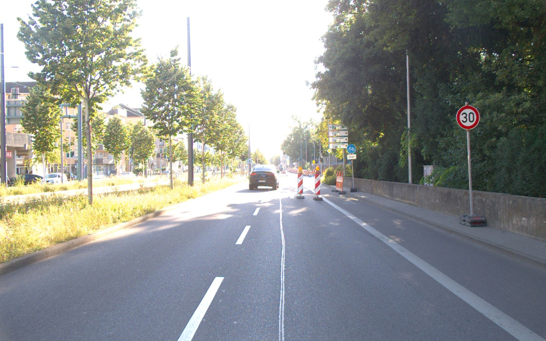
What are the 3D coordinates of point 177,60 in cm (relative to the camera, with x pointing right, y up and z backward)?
(-472, 516, -2345)

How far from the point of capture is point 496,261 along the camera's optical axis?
8030mm

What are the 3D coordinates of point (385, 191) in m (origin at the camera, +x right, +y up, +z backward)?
(5.56, -0.99, -23.52)

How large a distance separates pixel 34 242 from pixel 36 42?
5.92 m

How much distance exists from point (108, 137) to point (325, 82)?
32.0 metres

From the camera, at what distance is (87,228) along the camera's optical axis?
10537mm

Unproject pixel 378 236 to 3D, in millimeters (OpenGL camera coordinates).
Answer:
(2459, -1464, -11108)

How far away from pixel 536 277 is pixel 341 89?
67.5 ft

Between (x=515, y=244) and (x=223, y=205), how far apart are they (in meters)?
12.9

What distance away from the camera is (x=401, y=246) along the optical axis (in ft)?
31.1

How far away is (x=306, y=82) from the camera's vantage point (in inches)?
1160

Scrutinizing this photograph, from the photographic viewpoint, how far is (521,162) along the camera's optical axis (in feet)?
37.5

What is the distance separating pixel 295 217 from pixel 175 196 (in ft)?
22.8

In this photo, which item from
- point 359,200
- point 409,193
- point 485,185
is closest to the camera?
point 485,185

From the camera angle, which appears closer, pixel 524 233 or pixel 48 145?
pixel 524 233

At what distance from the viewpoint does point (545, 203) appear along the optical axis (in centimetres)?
928

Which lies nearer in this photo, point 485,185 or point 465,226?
point 465,226

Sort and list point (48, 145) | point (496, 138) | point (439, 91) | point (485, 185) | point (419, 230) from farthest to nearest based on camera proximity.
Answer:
point (48, 145) → point (439, 91) → point (485, 185) → point (496, 138) → point (419, 230)

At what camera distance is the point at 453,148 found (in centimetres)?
1606

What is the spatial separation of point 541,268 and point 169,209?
39.5 feet

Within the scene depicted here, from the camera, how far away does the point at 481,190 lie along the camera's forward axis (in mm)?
14641

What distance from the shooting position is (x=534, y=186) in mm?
11173

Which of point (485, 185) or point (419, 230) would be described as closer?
point (419, 230)
